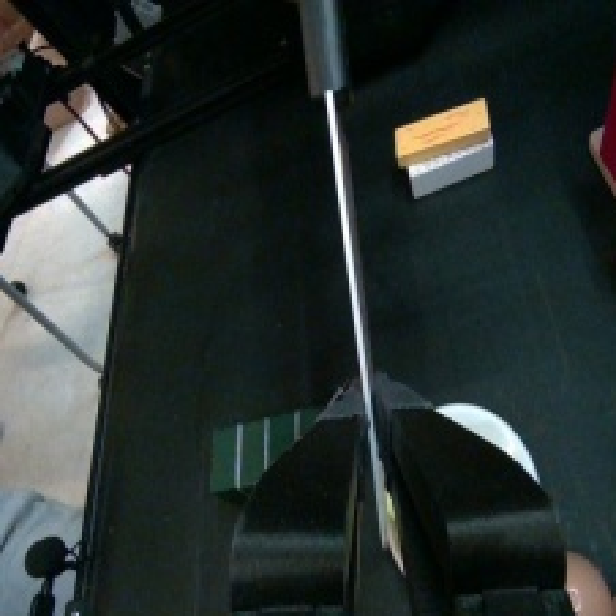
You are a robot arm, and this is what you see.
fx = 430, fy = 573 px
Query: Please report the distance between the lens and the block near x=470, y=124. Use mm.
Result: The block near x=470, y=124 lies at roughly 348 mm from the camera.
